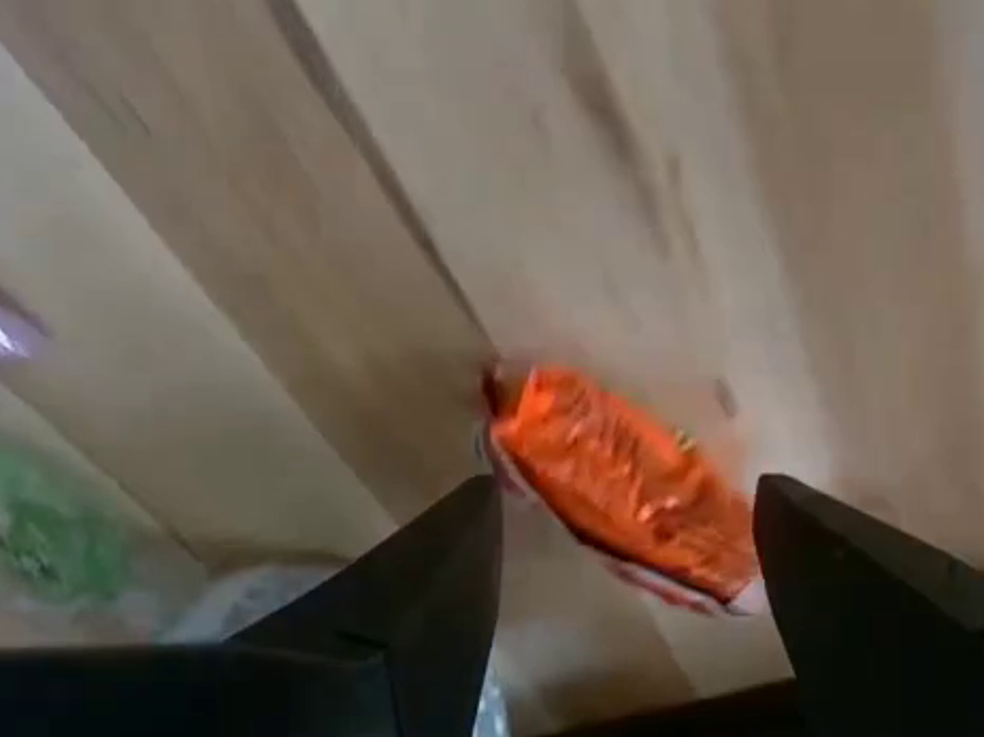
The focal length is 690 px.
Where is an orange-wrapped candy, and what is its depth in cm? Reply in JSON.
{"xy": [629, 482], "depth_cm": 14.3}
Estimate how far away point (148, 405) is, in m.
0.15
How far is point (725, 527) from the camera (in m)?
0.15
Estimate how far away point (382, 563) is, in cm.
7.5
